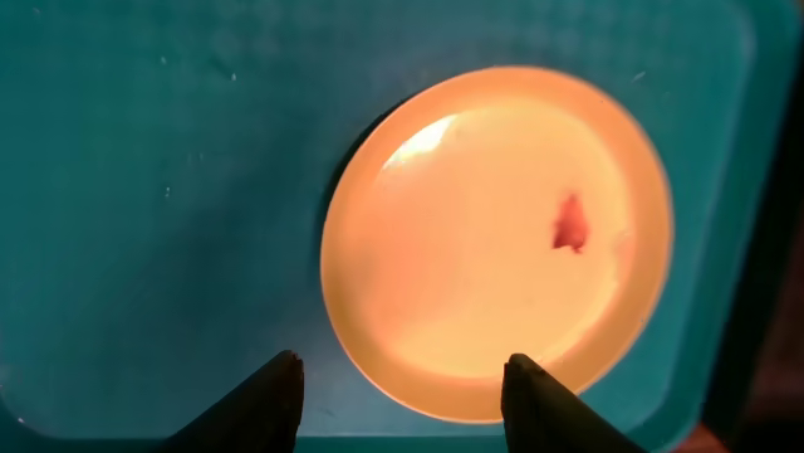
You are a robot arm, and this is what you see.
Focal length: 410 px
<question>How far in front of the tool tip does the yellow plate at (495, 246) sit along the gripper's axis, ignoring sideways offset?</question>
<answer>0.131 meters.</answer>
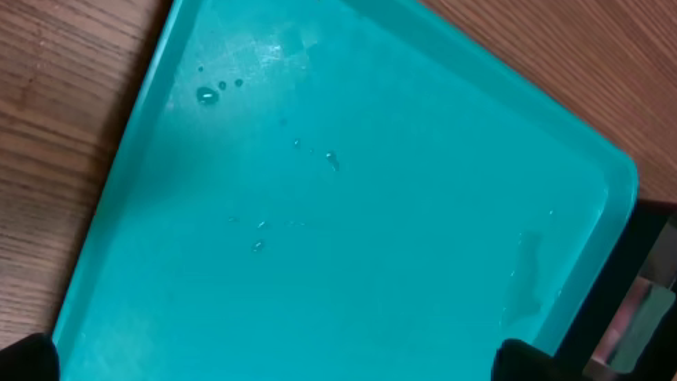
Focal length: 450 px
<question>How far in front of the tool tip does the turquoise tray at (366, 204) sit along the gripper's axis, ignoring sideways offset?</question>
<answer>0.176 meters.</answer>
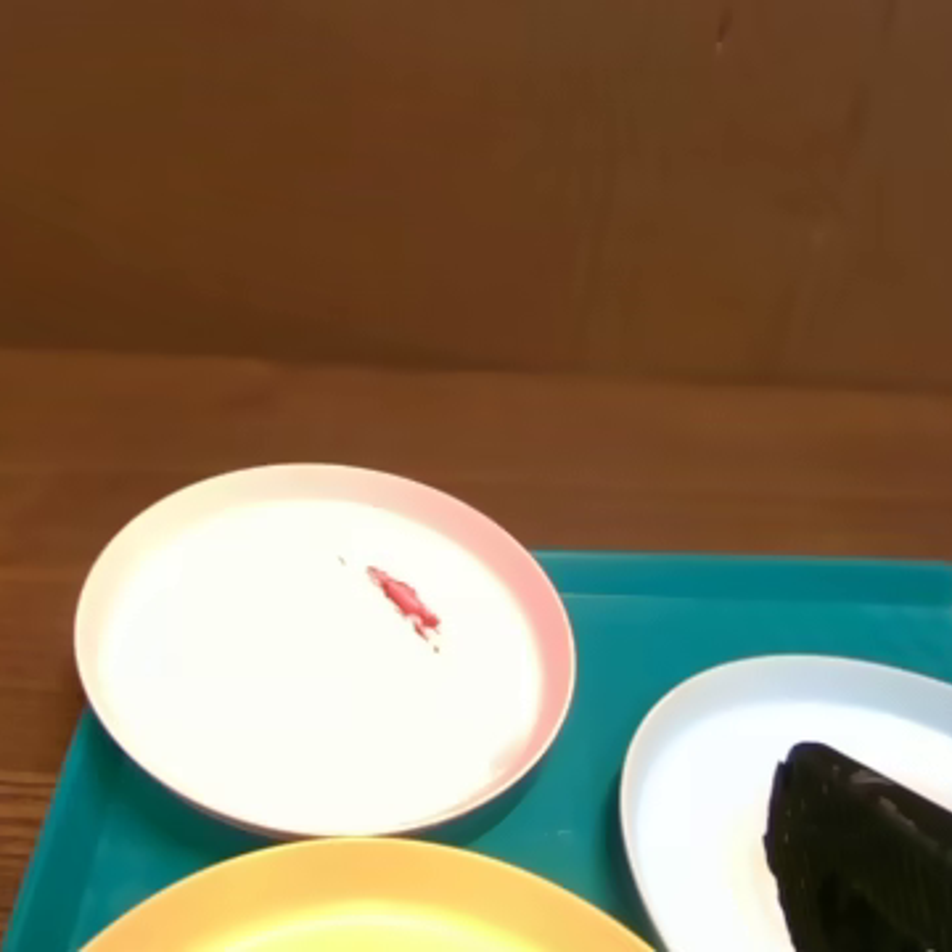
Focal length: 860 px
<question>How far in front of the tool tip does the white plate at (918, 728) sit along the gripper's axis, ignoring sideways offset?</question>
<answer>0.171 meters.</answer>
